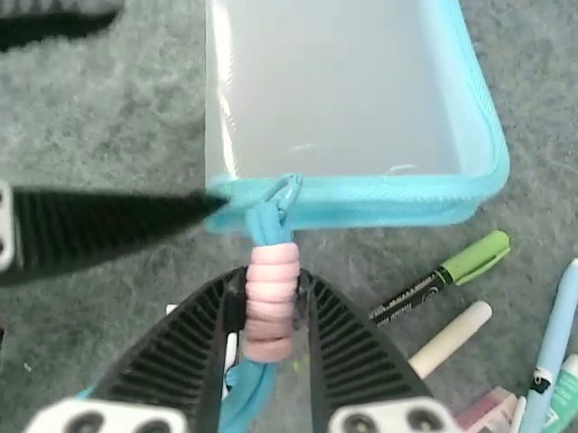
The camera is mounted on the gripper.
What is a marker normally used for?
Writing or drawing
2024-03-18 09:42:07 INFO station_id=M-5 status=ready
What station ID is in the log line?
The station ID is M-5.
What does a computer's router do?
A router passes data between networks, such as a home network and the internet.
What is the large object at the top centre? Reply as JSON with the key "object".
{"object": "translucent pouch with light-blue edging"}
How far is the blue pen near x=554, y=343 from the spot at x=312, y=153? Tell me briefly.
~17.5 centimeters
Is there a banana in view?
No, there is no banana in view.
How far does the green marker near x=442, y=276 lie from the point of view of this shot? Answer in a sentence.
Its depth is about 23.3 centimeters.
